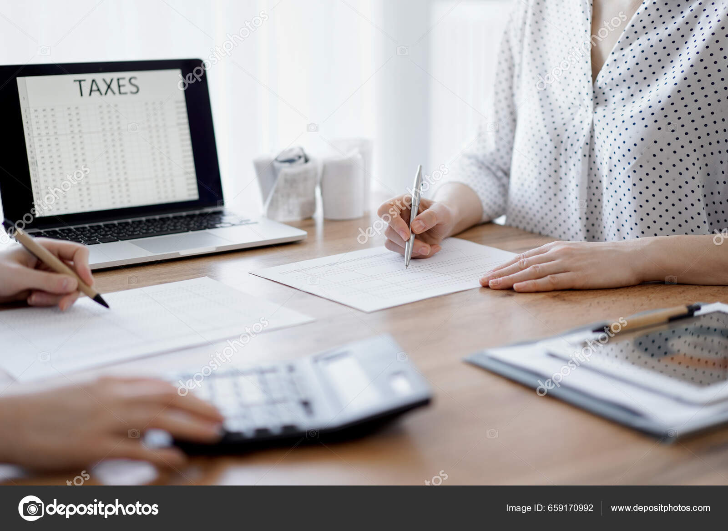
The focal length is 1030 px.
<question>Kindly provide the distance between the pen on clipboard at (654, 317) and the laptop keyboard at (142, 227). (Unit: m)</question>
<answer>0.7 m</answer>
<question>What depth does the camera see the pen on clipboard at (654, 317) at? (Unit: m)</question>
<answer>1.0 m</answer>
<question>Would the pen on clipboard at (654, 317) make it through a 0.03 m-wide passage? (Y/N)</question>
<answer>Y</answer>
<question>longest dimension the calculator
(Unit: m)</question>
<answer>0.2 m</answer>
